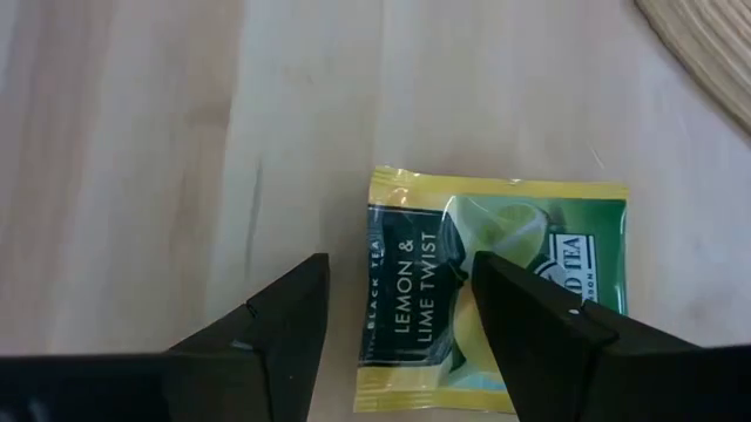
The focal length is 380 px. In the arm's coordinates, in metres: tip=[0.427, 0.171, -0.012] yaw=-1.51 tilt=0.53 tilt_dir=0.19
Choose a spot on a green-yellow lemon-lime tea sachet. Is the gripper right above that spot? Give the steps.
Green-yellow lemon-lime tea sachet: pixel (441, 217)
Going straight down, the gripper lands at: (410, 275)
Gap right in the image ~ 0.009 m
Gap up in the image ~ 0.015 m
Image right, in the arm's axes = (cos(yaw), sin(yaw)) = (cos(-1.51), sin(-1.51)) = (0.061, -0.998)
Image up, in the arm's axes = (-sin(yaw), cos(yaw)) = (0.998, 0.061)
Move = gap right * image right + gap up * image up = 0.009 * (0.061, -0.998) + 0.015 * (0.998, 0.061) = (0.016, -0.008) m
Goal = tip + move = (0.427, 0.171) + (0.016, -0.008) = (0.443, 0.163) m
Distance to move = sqrt(0.016**2 + (-0.008)**2) = 0.018 m
Lined up (within 0.02 m)? 0.018 < 0.02, so yes
